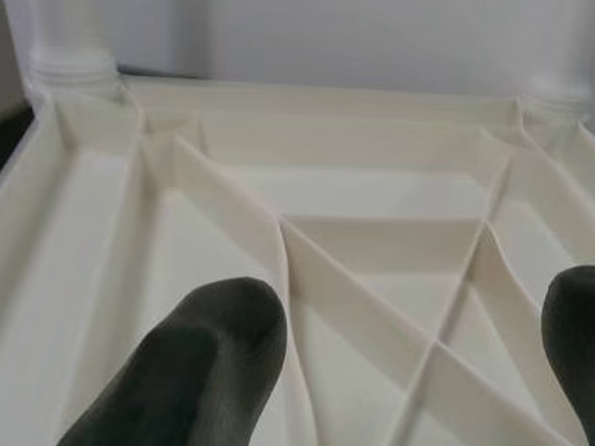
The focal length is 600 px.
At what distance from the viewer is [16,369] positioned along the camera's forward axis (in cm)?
22.4

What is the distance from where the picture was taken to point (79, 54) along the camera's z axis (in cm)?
37.3

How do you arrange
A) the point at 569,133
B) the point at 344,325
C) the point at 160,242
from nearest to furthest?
the point at 344,325, the point at 160,242, the point at 569,133

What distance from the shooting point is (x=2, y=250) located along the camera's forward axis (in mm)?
271

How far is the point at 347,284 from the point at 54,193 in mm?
174

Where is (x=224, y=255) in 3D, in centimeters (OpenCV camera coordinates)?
(-3.5, 1.7, 29.5)

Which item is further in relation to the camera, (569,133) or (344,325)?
(569,133)

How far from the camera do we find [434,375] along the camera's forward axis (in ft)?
0.689

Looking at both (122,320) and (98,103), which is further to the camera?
(98,103)

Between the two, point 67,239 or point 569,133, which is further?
point 569,133

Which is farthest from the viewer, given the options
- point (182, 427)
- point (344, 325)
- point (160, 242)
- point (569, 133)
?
point (569, 133)

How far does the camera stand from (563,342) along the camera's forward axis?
91 millimetres

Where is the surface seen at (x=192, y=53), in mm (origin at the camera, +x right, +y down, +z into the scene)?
(-82, -133, 482)

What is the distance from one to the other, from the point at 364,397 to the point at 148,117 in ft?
0.751

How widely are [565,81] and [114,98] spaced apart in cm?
31.5

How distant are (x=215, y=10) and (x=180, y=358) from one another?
1.416ft

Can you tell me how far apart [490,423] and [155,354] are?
0.532ft

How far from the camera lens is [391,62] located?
46.2cm

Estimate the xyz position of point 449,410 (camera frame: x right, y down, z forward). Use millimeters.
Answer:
(56, 69, 207)

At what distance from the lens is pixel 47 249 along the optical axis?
0.289 m

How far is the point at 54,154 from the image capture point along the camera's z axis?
1.152 feet

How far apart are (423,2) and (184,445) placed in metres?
0.431

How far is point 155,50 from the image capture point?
19.03 inches
